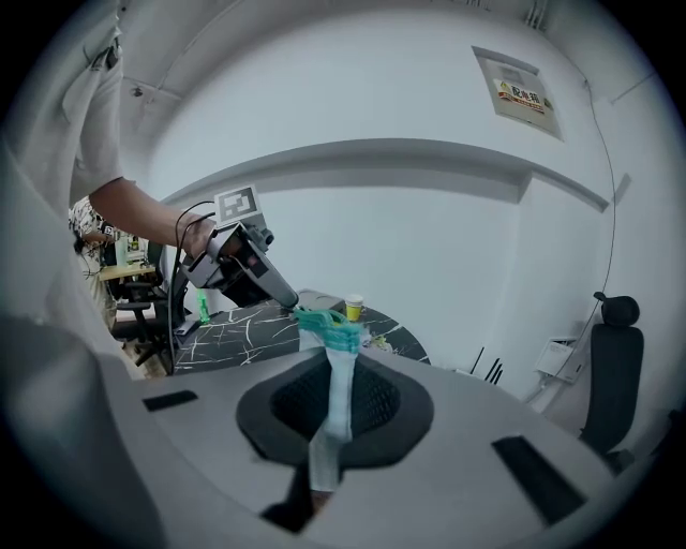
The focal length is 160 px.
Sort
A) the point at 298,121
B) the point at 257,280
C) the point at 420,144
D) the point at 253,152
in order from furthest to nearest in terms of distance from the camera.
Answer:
the point at 253,152, the point at 298,121, the point at 420,144, the point at 257,280

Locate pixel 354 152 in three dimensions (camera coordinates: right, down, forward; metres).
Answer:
(0.055, -0.561, 0.673)

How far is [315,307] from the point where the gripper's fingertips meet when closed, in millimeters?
575

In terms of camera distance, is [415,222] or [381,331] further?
[415,222]

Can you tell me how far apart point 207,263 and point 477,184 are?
3.207ft

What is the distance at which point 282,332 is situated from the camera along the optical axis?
1.757 ft

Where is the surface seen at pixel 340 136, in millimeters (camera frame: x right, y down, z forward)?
(-10, -569, 574)

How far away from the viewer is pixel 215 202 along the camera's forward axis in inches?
7.41

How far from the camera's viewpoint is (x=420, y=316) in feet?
2.478

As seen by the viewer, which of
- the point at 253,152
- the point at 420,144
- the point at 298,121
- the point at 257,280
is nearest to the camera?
the point at 257,280

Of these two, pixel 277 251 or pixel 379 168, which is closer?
pixel 379 168

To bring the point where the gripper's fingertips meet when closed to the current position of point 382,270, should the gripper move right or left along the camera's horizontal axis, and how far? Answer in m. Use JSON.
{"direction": "right", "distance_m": 0.200}

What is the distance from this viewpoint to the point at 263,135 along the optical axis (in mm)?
683

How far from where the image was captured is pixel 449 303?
2.299 feet

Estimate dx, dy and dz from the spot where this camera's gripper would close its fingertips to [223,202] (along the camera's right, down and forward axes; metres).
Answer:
(-0.164, -0.151, 0.084)

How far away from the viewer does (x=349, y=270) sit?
82.8 cm

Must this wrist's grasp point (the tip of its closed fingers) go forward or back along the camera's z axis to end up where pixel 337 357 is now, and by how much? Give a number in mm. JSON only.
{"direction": "back", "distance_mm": 19}

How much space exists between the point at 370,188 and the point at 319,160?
1.073ft

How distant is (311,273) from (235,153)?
0.896 m

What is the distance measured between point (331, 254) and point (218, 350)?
2.112 feet

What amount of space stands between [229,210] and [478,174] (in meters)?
0.946

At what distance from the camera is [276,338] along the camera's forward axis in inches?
19.70

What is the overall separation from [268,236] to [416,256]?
0.658 metres

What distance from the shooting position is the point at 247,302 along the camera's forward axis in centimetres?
23.6

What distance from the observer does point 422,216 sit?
2.222ft

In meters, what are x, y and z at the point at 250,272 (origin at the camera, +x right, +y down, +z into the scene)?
(-0.119, 0.004, 0.192)

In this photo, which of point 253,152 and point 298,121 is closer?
point 298,121
